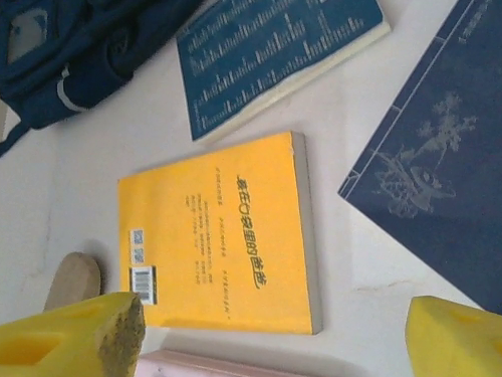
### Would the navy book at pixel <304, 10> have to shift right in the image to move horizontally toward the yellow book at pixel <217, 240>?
no

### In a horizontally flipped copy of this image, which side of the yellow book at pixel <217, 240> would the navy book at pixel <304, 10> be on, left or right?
left

